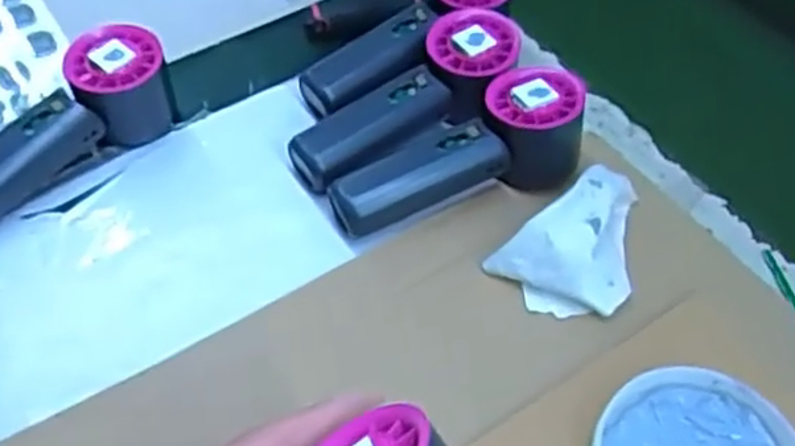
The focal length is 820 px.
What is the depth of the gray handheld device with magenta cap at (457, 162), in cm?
48.4
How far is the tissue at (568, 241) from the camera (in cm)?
45.9
